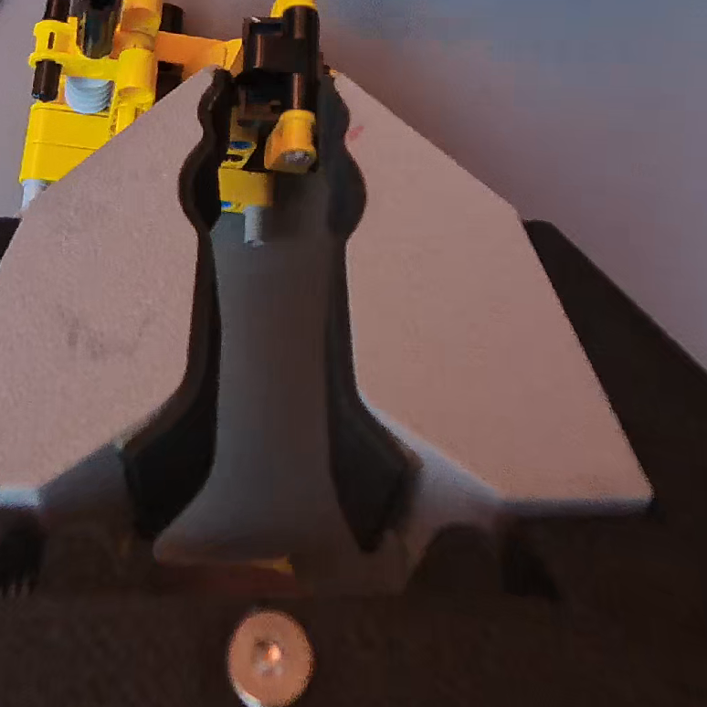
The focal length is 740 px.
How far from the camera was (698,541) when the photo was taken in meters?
0.071

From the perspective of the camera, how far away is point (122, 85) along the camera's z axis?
126 millimetres

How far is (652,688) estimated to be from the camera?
59mm

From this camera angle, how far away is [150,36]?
13.5cm

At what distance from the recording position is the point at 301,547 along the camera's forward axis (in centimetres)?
16.9

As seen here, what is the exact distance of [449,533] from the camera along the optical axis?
0.068 metres

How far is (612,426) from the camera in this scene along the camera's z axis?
0.077m

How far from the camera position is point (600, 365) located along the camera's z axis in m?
0.082
